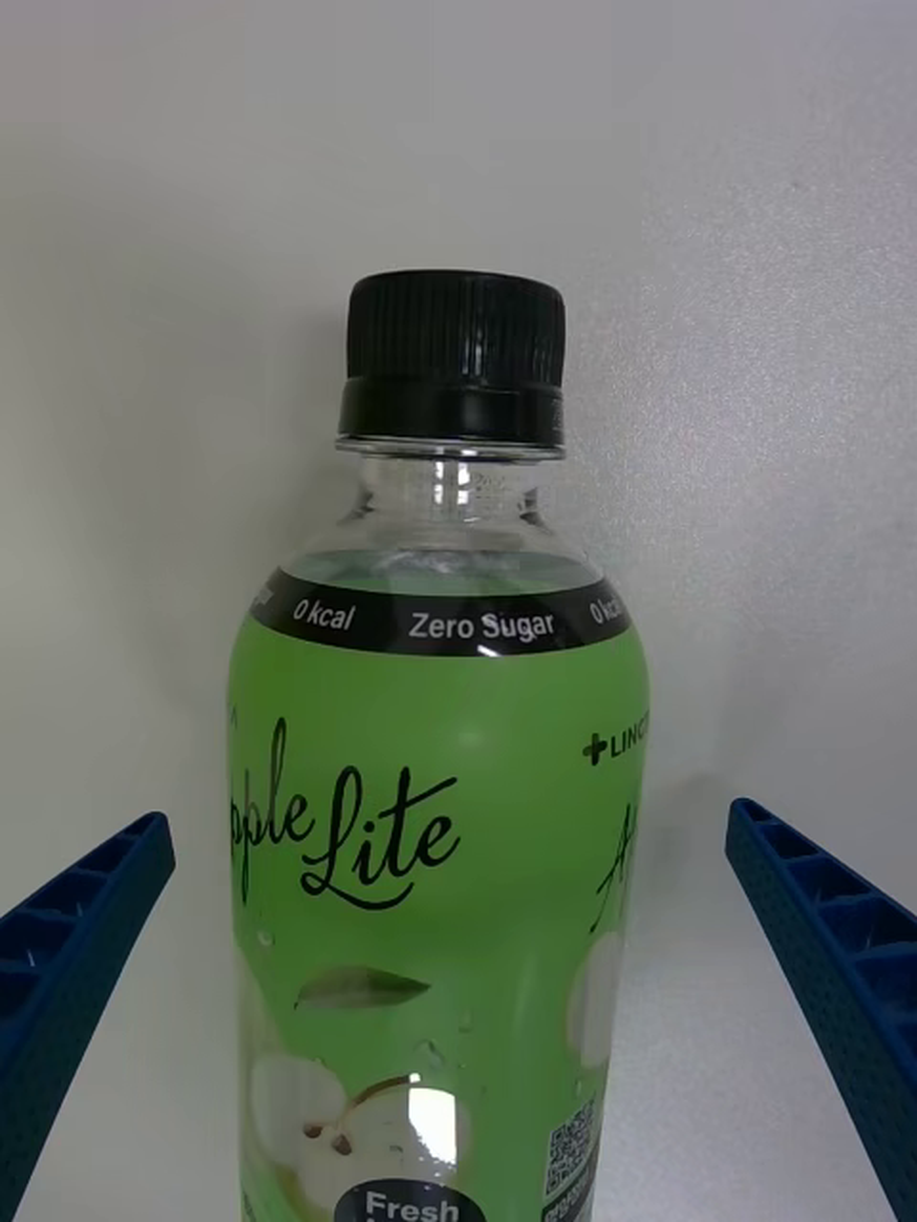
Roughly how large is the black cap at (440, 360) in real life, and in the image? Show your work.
Actual size: about 2.9 cm
Edges: (347, 356), (563, 366)
Size in pixels = sqrt((563 - 347)^2 + (366 - 356)^2) = 216 px
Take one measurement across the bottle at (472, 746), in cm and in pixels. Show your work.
Actual size: about 5.5 cm
Edges: (230, 746), (642, 746)
Size in pixels = 642 - 230 = 412 px
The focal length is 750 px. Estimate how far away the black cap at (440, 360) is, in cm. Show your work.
Depth = focal length * actual size / size in pixels = 750 * 2.9 / 216 = 10.1 cm
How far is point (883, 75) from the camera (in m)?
0.120
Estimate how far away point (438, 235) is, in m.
0.133
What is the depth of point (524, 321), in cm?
9.5
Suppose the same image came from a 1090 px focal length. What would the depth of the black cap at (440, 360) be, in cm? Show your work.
Depth = focal length * actual size / size in pixels = 1090 * 2.9 / 216 = 14.6 cm
